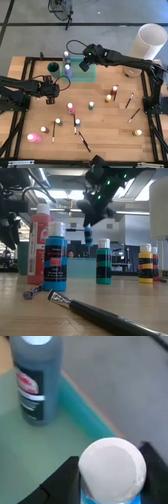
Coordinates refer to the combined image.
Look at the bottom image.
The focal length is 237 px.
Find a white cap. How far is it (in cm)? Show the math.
Pixel: (111, 469)
Edges: (103, 439), (123, 502)
Size in the image = √((123 − 103)² + (502 − 439)²) = 66 px
Physical size ≈ 2.5 cm
Distance from the camera = focal length × physical size / size in the image = 237 × 2.5 / 66 = 9.0 cm
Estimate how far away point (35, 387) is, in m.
0.246
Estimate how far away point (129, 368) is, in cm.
152.2
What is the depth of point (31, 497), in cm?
6.7
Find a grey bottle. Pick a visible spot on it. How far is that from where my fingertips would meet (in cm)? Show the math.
Where the fingertips would meet: pixel (112, 467), depth ≈ 10.9 cm
Grey bottle: pixel (36, 372), depth ≈ 22.5 cm
Forward = object depth − fingertip depth = 22.5 − 10.9 = 11.6 cm
Right of the fingertips ≈ -6.0 cm
Down from the fingertips ≈ -7.1 cm
Total distance = √(forward² + right² + down²) = √(11.6² + (-6.0)² + (-7.1)²) = 14.9 cm
